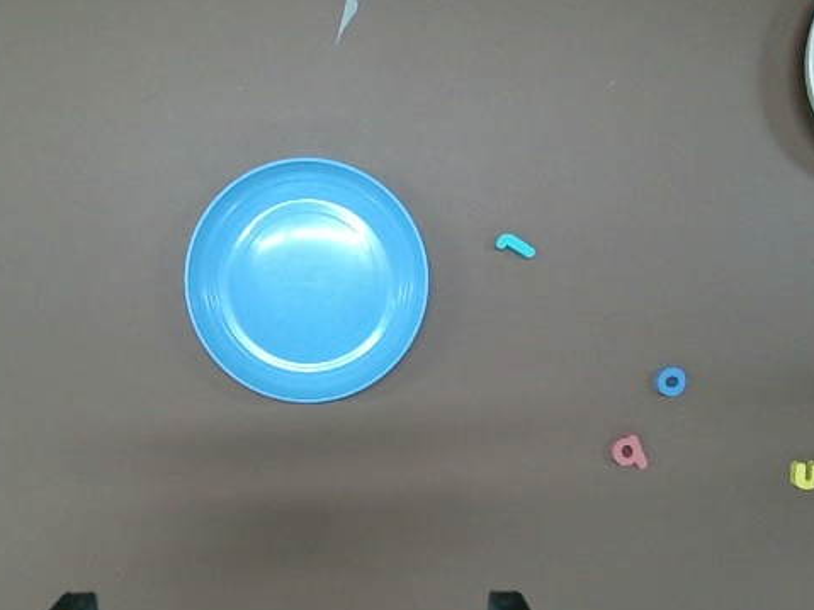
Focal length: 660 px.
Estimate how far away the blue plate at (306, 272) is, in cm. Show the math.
Physical size ~ 19.7 cm
Opposite edges: (306, 158), (306, 401)
Size in the image = 401 - 158 = 243 px
Distance from the camera = focal length * physical size / size in the image = 660 * 19.7 / 243 = 53.5 cm
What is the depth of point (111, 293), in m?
0.556
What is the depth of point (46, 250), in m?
0.551
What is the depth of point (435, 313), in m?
0.560
